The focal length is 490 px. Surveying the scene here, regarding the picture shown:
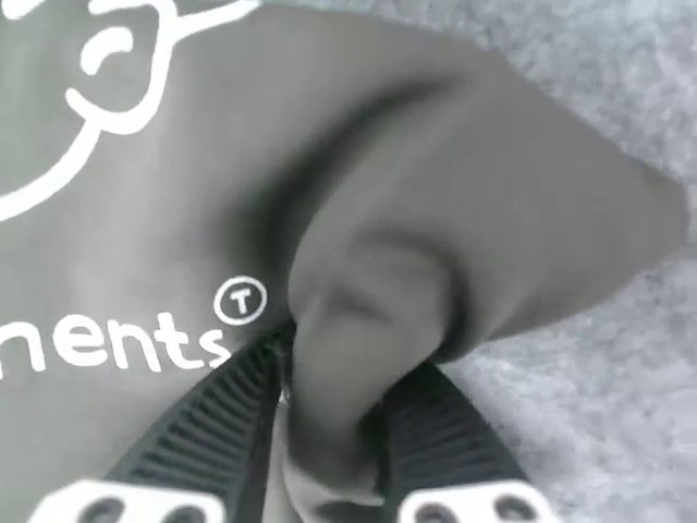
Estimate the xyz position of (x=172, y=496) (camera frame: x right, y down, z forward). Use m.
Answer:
(-0.028, 0.035, 0.074)

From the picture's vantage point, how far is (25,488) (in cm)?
13.8

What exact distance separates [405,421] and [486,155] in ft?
0.176

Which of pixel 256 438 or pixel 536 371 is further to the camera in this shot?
pixel 536 371

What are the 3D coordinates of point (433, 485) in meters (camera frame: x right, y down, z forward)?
(0.012, 0.037, 0.082)

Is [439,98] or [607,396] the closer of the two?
[439,98]

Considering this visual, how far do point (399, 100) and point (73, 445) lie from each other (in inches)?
4.95

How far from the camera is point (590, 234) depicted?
0.095 m

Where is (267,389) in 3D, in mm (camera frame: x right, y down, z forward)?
(-20, 27, 105)

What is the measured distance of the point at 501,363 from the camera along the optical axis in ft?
0.376

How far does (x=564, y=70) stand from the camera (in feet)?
0.313

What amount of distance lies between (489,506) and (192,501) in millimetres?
46

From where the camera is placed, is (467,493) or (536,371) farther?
(536,371)

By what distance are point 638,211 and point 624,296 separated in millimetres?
22

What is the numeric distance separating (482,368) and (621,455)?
4.1 centimetres

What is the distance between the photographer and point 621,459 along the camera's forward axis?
0.120 meters

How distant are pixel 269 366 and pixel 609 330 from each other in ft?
0.251

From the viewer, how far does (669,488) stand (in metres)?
0.121

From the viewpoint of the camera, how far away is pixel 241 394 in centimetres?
10.1

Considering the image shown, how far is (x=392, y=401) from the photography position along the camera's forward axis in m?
0.102

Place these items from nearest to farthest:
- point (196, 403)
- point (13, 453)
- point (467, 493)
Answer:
point (467, 493)
point (196, 403)
point (13, 453)

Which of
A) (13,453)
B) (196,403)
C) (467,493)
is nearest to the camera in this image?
(467,493)

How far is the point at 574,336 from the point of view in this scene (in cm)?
11.1
